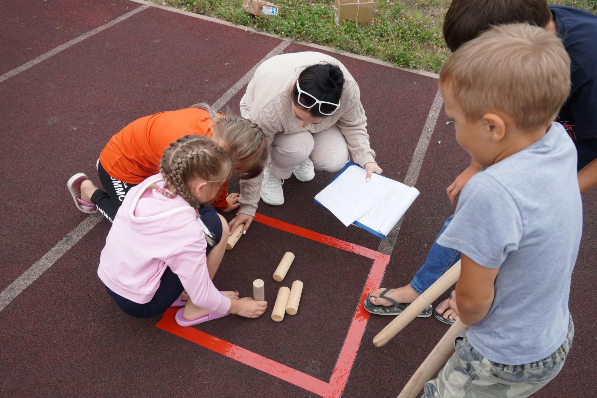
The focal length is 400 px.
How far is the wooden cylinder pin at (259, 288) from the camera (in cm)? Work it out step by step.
Edge pixels: (258, 278), (258, 300)
Actual span ≈ 13.7 cm
Apparent span = 300 − 278 = 22 px
Depth = focal length × actual span ÷ apparent span = 400 × 13.7 ÷ 22 = 249.1 cm
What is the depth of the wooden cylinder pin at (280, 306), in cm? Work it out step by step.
Edge pixels: (286, 286), (275, 321)
Actual span ≈ 23.3 cm
Apparent span = √((286 − 275)² + (321 − 286)²) = 37 px
Depth = focal length × actual span ÷ apparent span = 400 × 23.3 ÷ 37 = 251.9 cm
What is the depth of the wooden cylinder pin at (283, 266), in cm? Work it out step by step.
Edge pixels: (291, 252), (275, 281)
Actual span ≈ 23.2 cm
Apparent span = √((291 − 275)² + (281 − 252)²) = 33 px
Depth = focal length × actual span ÷ apparent span = 400 × 23.2 ÷ 33 = 281.2 cm
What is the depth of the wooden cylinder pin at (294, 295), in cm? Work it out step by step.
Edge pixels: (298, 280), (290, 314)
Actual span ≈ 23.3 cm
Apparent span = √((298 − 290)² + (314 − 280)²) = 35 px
Depth = focal length × actual span ÷ apparent span = 400 × 23.3 ÷ 35 = 266.3 cm
